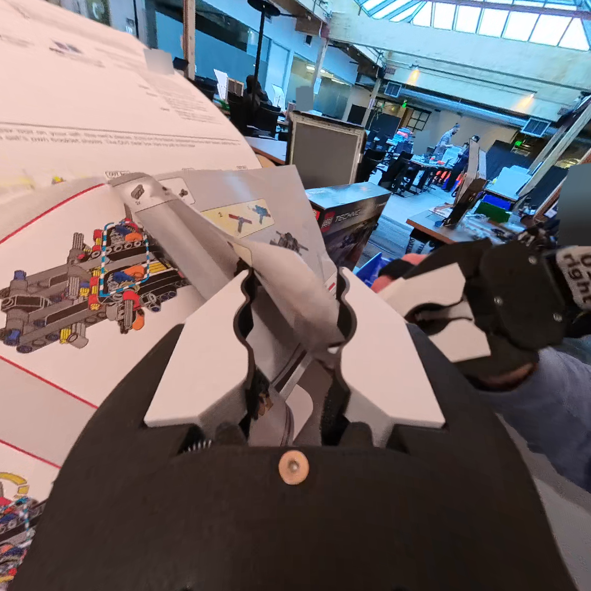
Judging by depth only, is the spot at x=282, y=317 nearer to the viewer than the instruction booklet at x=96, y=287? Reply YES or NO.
NO.
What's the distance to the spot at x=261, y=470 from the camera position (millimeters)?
From the lens, the spot at x=261, y=470 is about 49 millimeters away.
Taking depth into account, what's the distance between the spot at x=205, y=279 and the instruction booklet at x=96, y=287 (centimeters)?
The spot at x=205, y=279 and the instruction booklet at x=96, y=287 are 7.2 centimeters apart.
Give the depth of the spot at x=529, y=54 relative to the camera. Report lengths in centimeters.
The spot at x=529, y=54 is at a depth of 462.9 centimeters.
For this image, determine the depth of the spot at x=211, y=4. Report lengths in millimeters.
The camera sees the spot at x=211, y=4 at a depth of 4966 millimeters.
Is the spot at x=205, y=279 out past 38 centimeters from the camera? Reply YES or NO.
NO.
